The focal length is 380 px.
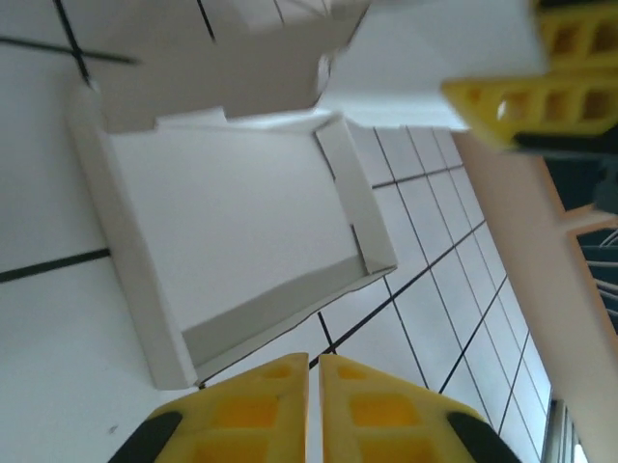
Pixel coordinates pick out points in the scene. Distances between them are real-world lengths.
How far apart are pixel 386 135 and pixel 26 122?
36.0cm

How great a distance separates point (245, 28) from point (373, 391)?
302 millimetres

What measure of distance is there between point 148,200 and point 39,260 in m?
0.057

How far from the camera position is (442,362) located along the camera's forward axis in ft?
1.220

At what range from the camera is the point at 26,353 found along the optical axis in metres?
0.136

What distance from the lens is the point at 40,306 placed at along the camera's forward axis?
0.469ft

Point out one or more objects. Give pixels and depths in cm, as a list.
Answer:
- paper box (232, 217): 22.8 cm

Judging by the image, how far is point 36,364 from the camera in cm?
13.7

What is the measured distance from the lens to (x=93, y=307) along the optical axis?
157 mm

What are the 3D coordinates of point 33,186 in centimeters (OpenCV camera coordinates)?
(-11.1, -1.9, 15.4)

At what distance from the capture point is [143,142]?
7.80 inches

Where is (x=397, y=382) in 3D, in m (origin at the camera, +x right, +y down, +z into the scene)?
(0.018, 0.029, 0.075)

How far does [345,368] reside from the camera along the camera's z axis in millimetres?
81

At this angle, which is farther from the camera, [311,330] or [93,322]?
[311,330]

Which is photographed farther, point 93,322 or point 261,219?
point 261,219

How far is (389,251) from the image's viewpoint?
0.305 metres

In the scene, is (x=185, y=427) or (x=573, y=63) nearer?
(x=185, y=427)

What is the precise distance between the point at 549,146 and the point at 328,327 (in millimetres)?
176
